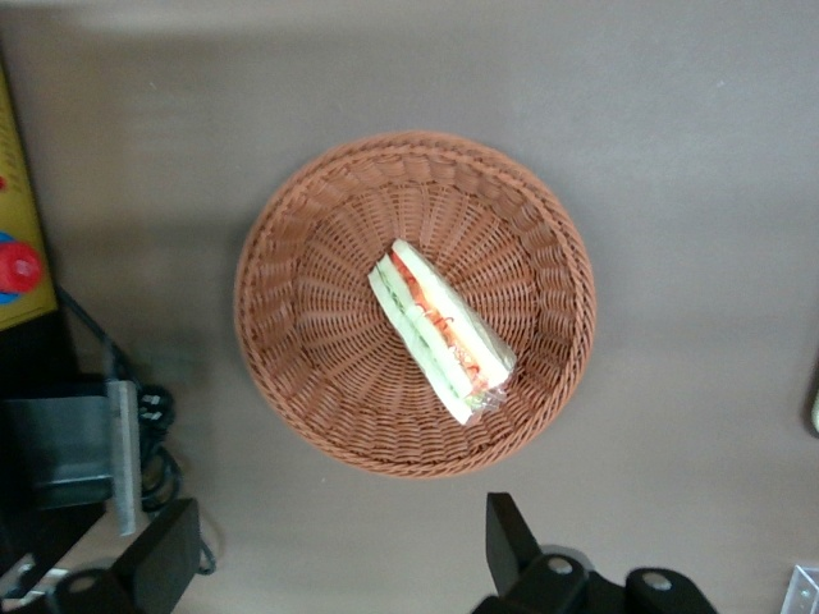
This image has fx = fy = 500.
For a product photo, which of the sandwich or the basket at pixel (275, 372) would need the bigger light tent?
The basket.
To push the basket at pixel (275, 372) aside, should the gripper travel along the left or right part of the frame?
Left.
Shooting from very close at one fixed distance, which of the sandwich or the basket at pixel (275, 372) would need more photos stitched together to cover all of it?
The basket.
